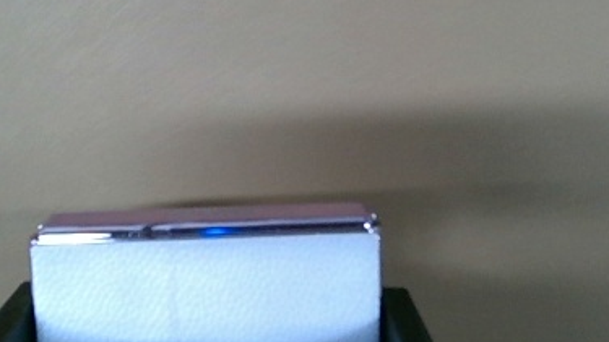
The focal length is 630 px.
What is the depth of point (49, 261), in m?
0.127
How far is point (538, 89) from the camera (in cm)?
18.1
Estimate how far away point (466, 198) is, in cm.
18.3
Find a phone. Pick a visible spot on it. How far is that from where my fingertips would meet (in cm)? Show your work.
Where the fingertips would meet: pixel (220, 308), depth ≈ 16.4 cm
Phone: pixel (210, 333), depth ≈ 12.9 cm
Ahead = object depth - fingertip depth = 12.9 - 16.4 = -3.5 cm
Right of the fingertips ≈ 0.0 cm
Down from the fingertips ≈ -0.8 cm
Total distance = sqrt(ahead^2 + right^2 + down^2) = sqrt((-3.5)^2 + 0.0^2 + (-0.8)^2) = 3.6 cm
